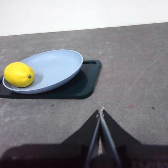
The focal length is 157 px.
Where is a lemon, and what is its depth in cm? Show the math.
Position in the image: (18, 74)
Opposite edges: (13, 85), (24, 63)
Span in the image = sqrt((24 - 13)^2 + (85 - 63)^2) = 25 px
True span ≈ 5.6 cm
Depth = focal length * true span / span in the image = 157 * 5.6 / 25 = 35.2 cm
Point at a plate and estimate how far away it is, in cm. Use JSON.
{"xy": [55, 66], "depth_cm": 44.4}
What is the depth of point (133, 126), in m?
0.260
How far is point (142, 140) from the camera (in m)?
0.236
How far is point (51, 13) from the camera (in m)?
0.740
